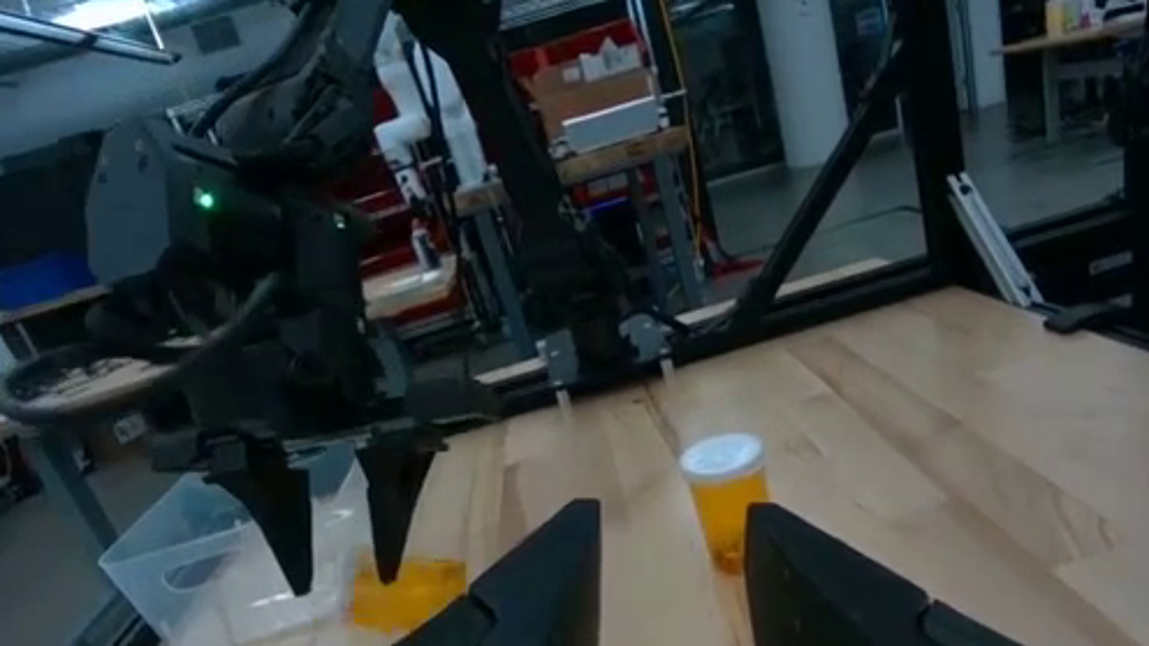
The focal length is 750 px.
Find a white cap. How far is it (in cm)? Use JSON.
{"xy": [723, 459], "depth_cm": 40.0}
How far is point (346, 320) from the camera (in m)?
0.390
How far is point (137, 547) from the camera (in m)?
0.502
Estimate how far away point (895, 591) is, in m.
0.076
